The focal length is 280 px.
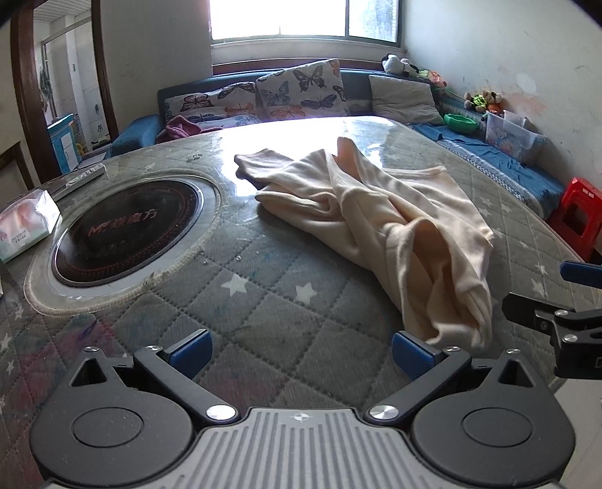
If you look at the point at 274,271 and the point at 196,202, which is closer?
the point at 274,271

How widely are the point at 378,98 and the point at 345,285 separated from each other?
218.3cm

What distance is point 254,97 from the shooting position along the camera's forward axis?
1.633 meters

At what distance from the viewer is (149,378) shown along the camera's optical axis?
7.7 cm

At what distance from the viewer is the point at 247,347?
0.195m

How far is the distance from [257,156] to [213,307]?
29.8cm

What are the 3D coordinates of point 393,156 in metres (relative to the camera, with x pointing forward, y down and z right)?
(0.460, -0.196, 0.165)

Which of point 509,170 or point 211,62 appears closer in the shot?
point 509,170

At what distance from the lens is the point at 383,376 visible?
17.7cm

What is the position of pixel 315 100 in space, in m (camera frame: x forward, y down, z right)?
(1.725, -1.157, 0.096)

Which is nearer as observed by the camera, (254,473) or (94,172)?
(254,473)

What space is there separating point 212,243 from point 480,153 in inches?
71.48

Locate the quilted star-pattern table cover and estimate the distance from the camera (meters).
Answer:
(263, 301), 0.228 meters

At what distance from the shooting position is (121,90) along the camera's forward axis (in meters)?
1.412

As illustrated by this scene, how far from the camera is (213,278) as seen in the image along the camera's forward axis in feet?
0.808

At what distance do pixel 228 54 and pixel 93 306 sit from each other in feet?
8.856

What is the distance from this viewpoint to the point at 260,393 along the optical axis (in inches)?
6.67

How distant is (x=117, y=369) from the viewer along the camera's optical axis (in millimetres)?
76
